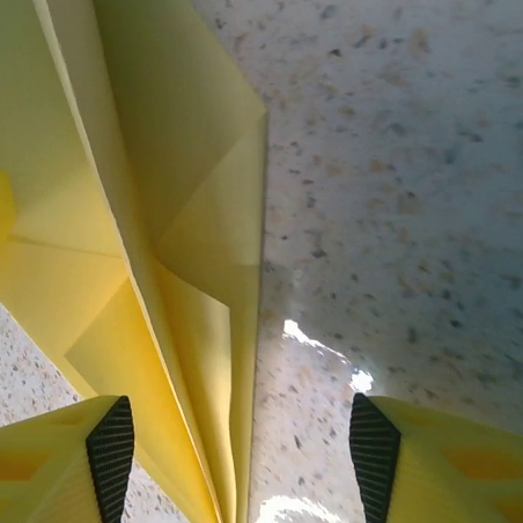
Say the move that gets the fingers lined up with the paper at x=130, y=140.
0.031 meters to the left and 0.044 meters up
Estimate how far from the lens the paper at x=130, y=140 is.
about 0.124 meters
